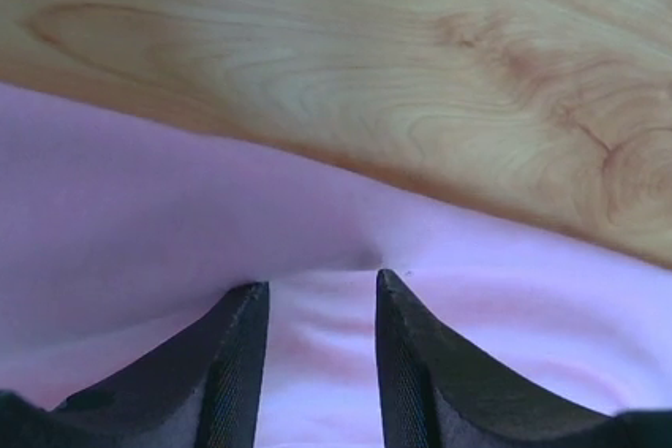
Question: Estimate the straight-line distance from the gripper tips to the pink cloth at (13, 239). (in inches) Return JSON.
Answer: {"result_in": 2.7}

